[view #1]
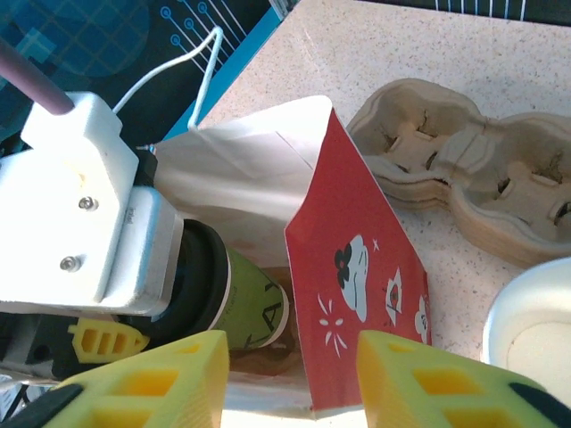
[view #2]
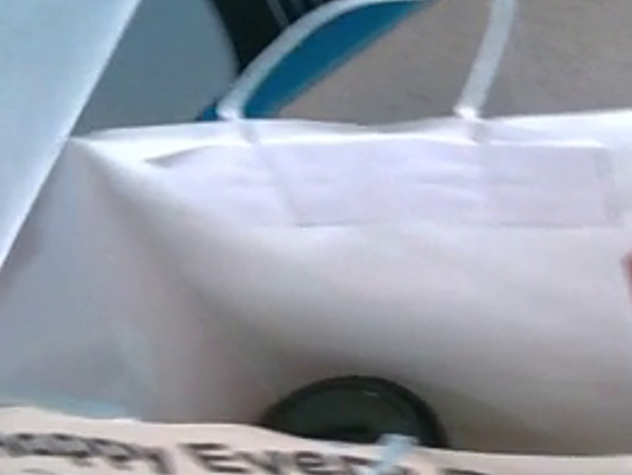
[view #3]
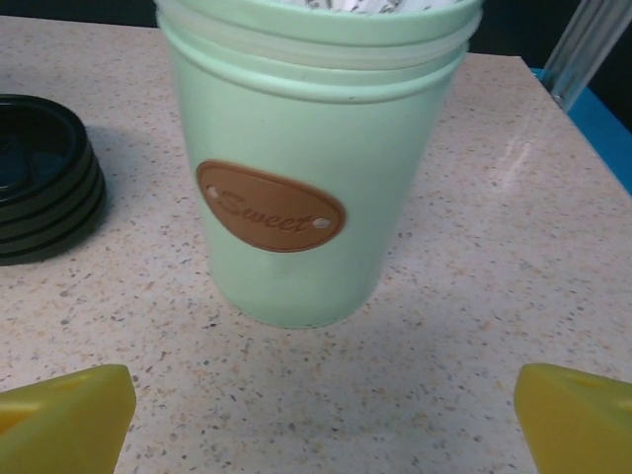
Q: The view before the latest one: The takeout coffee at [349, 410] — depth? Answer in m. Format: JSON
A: {"result_m": 0.392}
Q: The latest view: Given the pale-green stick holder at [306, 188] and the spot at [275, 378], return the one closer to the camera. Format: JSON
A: {"result": "pale-green stick holder at [306, 188]"}
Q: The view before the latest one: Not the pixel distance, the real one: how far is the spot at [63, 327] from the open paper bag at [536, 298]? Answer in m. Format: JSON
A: {"result_m": 0.162}
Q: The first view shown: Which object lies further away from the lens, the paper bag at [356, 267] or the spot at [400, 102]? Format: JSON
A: {"result": "spot at [400, 102]"}
